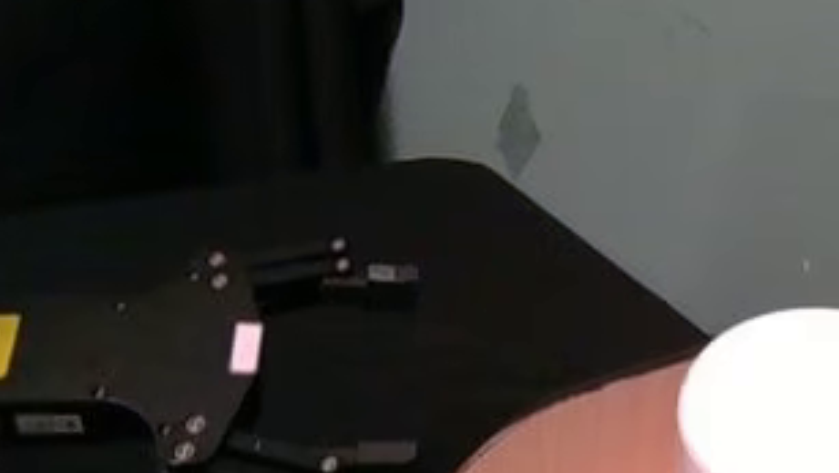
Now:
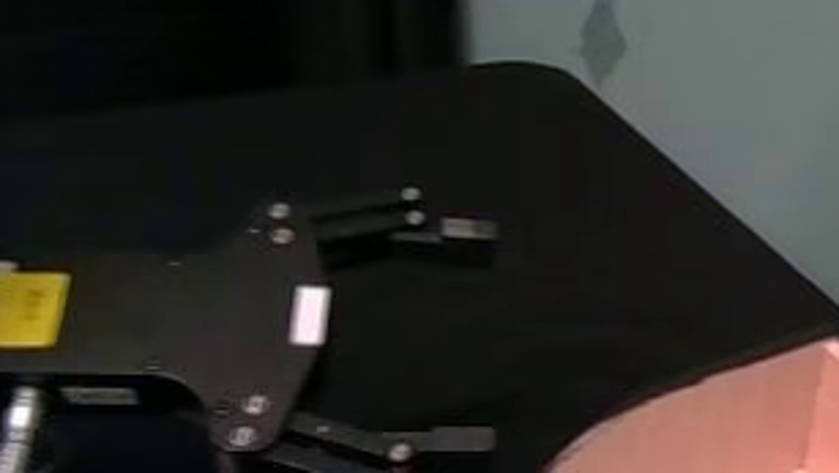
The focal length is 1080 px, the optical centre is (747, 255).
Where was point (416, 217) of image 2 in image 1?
[344, 264]
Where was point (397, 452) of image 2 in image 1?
[327, 464]
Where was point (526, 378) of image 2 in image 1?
[448, 435]
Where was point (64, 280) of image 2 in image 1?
[15, 320]
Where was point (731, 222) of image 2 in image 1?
[642, 293]
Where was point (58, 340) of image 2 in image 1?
[11, 372]
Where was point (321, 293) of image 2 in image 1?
[255, 329]
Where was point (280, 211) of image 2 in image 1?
[217, 260]
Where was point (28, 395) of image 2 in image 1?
out of view
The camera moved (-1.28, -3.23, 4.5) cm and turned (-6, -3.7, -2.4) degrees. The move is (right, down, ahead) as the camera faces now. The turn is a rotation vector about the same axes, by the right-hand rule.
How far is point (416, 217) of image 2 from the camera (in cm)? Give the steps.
Match in image 1: (344, 264)
Lens distortion: small
Corrected for the turn = (344, 264) rotated by (6, 3.7, 2.4) degrees = (422, 136)
Shift in y = 136 − 217 = -81 px
Pixels from centre = 136 − 255 = -119 px
Depth = (focal length × move down − pixels from centre × move ahead) / shift = (1080 × (-3.23) − (-119) × 4.5) / (-81) = (-3488.4 − (-535.5)) / (-81) = -2952.9 / (-81) = 36.5 cm
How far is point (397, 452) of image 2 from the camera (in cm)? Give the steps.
Match in image 1: (327, 464)
Lens distortion: small
Corrected for the turn = (327, 464) rotated by (6, 3.7, 2.4) degrees = (405, 330)
Shift in y = 330 − 452 = -122 px
Pixels from centre = 330 − 255 = 75 px
Depth = (focal length × move down − pixels from centre × move ahead) / shift = (1080 × (-3.23) − 75 × 4.5) / (-122) = (-3488.4 − 337.5) / (-122) = -3825.9 / (-122) = 31.4 cm
